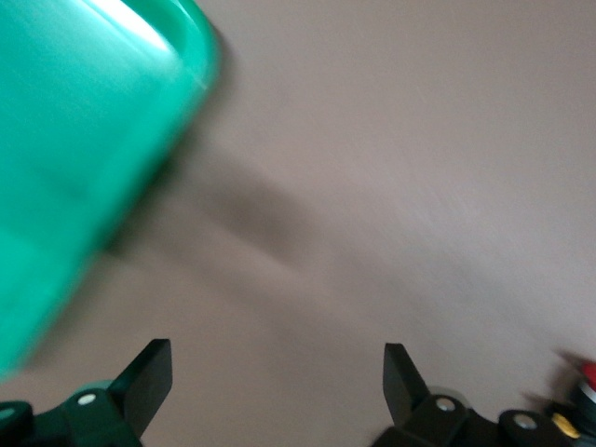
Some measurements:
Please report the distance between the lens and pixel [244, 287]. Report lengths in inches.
9.1 inches.
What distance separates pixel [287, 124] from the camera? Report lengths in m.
0.204 metres.
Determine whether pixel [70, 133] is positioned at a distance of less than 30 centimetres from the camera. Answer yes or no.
Yes.
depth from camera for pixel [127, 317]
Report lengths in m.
0.231 metres.
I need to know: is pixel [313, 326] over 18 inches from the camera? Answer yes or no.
No.
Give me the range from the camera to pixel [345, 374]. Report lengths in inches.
9.9 inches.
